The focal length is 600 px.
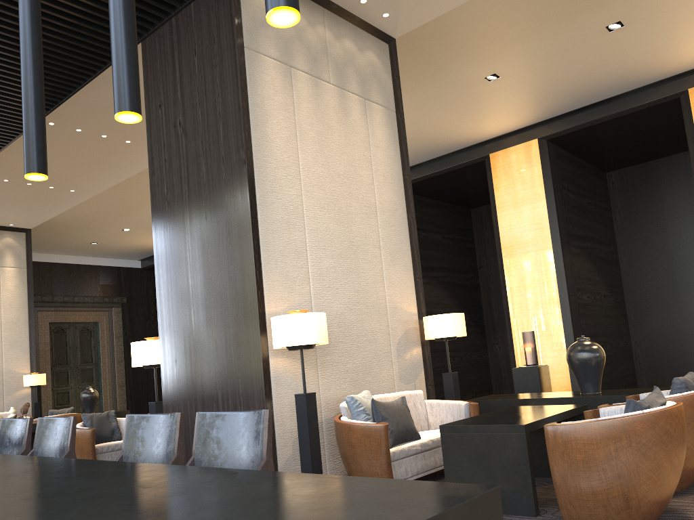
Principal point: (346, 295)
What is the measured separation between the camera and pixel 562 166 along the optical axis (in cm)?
974

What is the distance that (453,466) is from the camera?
12.3 feet

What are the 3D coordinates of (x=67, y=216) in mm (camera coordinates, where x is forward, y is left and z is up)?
(11925, 5557, 1575)

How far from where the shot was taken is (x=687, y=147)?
1042 cm

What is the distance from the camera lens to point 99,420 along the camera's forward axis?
6702mm

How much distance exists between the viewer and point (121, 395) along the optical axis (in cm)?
1587

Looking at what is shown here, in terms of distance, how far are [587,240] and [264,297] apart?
7581 mm

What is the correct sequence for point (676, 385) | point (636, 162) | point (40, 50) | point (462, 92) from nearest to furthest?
point (40, 50) → point (676, 385) → point (462, 92) → point (636, 162)

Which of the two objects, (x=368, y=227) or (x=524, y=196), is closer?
(x=368, y=227)

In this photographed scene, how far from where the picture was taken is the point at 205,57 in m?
4.65

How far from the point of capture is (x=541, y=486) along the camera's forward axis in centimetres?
412

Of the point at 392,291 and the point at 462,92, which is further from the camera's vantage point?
the point at 462,92

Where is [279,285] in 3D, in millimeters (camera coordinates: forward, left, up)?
(4394, 494, 74)

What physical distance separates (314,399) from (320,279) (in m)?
1.11

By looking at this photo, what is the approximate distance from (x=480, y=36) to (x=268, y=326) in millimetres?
4380

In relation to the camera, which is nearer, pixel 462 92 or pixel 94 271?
pixel 462 92

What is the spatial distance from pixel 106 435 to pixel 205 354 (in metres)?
2.88

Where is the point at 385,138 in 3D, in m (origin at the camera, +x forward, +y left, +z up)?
(5.73, -0.37, 1.50)

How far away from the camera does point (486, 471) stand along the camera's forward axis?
3.60m

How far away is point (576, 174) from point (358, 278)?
21.9 ft

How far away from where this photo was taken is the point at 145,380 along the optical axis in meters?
16.5

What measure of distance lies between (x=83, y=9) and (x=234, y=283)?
254 cm

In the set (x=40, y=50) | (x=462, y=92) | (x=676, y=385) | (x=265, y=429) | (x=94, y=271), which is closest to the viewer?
(x=40, y=50)
